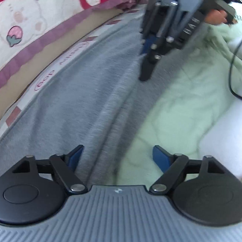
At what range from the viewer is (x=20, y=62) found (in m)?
0.359

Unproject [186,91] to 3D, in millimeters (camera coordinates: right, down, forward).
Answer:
(95, -42, 182)

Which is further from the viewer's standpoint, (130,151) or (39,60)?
(39,60)

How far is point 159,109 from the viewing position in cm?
17.9

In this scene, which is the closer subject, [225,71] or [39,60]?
[225,71]

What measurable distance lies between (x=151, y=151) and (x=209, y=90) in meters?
0.127

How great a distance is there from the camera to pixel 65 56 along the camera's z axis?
1.434 feet

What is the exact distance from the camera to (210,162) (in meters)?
0.084

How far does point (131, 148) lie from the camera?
16.1 cm

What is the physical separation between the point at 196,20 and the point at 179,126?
0.124m

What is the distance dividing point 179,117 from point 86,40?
48.1 cm

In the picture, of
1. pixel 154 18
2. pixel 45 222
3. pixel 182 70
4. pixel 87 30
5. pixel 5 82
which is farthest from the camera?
pixel 87 30

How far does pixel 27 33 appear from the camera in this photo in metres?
0.326

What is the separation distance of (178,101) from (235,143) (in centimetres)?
9.5

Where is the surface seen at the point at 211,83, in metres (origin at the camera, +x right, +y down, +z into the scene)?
(0.141, -0.058, 0.177)

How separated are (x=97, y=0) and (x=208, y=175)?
720mm

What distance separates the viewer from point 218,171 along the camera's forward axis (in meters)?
0.074

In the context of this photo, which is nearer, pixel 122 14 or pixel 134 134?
pixel 134 134

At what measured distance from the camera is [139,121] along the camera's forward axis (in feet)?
0.570

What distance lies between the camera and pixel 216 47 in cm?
21.1

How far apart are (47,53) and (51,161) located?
0.502 metres

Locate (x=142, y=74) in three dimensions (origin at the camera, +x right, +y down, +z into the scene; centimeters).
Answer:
(2.9, -6.5, 18.4)

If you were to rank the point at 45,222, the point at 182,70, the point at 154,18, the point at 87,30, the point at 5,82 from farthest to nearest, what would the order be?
the point at 87,30, the point at 5,82, the point at 182,70, the point at 154,18, the point at 45,222
